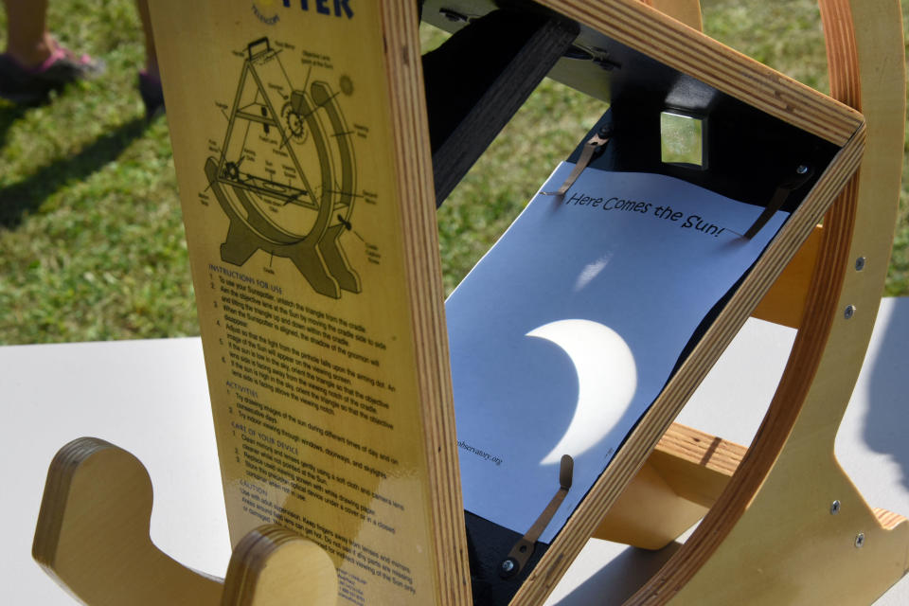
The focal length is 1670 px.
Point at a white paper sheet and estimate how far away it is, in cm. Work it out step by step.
Location: (583, 330)
Opposite edges: (464, 504), (686, 183)
Size in the image = √((686 − 464)² + (504 − 183)²) = 390 px
Real size ≈ 14.9 cm
Distance = focal length × real size / size in the image = 1670 × 14.9 / 390 = 63.8 cm
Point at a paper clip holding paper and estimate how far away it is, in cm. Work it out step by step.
Location: (539, 525)
Opposite edges: (506, 578), (574, 460)
Size in the image = √((574 − 506)² + (578 − 460)²) = 136 px
Real size ≈ 4.7 cm
Distance = focal length × real size / size in the image = 1670 × 4.7 / 136 = 57.7 cm
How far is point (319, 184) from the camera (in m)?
0.52
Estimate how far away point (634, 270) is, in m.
0.64
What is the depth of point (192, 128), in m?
0.55
